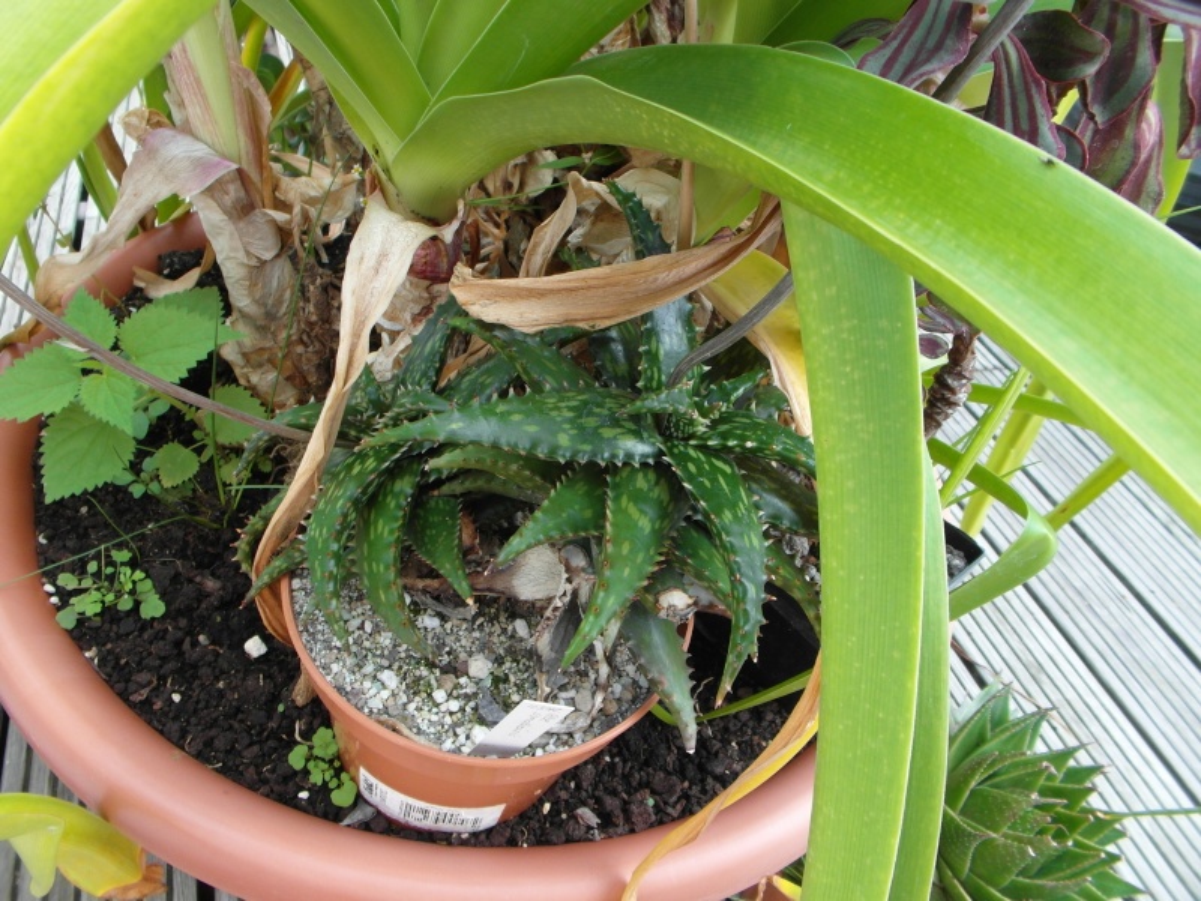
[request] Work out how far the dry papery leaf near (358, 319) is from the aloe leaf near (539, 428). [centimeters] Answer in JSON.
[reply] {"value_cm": 7.1}
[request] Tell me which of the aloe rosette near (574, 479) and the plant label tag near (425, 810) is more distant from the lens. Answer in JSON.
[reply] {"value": "plant label tag"}
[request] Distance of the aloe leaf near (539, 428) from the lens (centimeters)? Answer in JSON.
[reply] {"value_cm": 35.9}
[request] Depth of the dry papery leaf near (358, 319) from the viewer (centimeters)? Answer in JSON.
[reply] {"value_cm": 38.1}
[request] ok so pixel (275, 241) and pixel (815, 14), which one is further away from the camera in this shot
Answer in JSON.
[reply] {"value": "pixel (275, 241)"}
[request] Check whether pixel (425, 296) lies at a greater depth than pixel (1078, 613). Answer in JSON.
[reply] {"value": false}
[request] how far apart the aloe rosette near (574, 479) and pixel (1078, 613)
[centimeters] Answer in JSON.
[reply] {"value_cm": 38.2}
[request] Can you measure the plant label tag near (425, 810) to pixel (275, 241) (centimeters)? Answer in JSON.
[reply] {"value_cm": 21.7}
